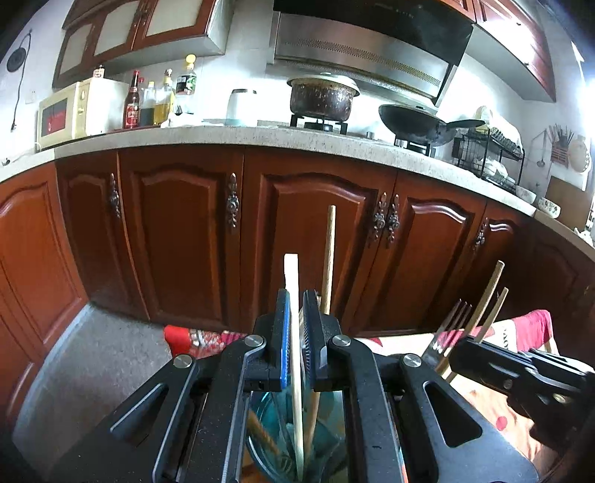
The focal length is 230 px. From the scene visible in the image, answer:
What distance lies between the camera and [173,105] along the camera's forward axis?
2.256 ft

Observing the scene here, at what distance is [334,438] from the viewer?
0.127 meters

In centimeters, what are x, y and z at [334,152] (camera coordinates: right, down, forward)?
(9.5, -21.3, 50.6)

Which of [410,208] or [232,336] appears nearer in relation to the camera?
[232,336]

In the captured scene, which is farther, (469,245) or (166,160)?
(469,245)

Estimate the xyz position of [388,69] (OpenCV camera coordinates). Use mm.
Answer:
(441, -811, 776)

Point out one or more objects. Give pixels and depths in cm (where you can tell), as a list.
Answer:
- cabinets (186, 230): 60.9 cm
- pale chopstick (291, 281): 12.7 cm
- teal cup (275, 434)

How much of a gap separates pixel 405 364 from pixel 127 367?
3.252 ft

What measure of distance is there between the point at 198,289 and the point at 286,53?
104.3 cm

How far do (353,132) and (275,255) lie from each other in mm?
749

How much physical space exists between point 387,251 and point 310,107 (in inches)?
19.95

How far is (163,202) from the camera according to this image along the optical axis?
56.8cm

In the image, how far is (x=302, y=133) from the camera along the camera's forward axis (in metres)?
0.485

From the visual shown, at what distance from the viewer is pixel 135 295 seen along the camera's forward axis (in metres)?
0.718

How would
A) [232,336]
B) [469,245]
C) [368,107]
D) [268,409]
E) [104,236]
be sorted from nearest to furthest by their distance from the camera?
[268,409] < [232,336] < [104,236] < [469,245] < [368,107]

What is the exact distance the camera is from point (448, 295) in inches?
29.73

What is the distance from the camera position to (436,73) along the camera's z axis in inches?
28.51

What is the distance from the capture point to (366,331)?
82.1 cm
